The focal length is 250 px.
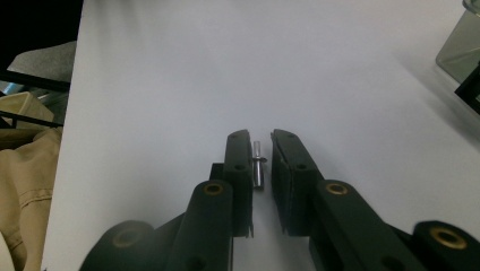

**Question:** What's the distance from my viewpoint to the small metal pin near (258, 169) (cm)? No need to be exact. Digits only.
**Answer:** 10

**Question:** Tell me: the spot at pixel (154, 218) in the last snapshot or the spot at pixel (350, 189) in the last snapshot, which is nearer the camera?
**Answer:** spot at pixel (350, 189) in the last snapshot

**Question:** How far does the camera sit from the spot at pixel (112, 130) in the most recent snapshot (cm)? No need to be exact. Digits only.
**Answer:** 14

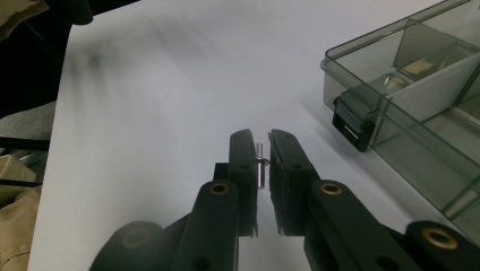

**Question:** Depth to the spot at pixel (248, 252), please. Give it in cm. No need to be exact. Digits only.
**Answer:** 12

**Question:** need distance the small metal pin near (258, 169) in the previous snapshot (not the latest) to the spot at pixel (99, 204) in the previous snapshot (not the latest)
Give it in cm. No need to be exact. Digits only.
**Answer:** 8

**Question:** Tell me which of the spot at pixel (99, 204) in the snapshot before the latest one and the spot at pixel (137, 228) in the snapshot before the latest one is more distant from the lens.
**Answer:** spot at pixel (99, 204) in the snapshot before the latest one

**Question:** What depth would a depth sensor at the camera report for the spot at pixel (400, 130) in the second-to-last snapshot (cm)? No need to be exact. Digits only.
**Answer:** 11

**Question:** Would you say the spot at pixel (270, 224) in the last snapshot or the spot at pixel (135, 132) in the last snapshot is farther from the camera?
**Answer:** spot at pixel (135, 132) in the last snapshot

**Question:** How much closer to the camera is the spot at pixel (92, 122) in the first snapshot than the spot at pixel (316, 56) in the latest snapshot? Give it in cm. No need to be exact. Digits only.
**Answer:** 6

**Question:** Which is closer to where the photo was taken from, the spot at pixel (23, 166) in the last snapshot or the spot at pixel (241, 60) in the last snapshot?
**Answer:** spot at pixel (241, 60) in the last snapshot

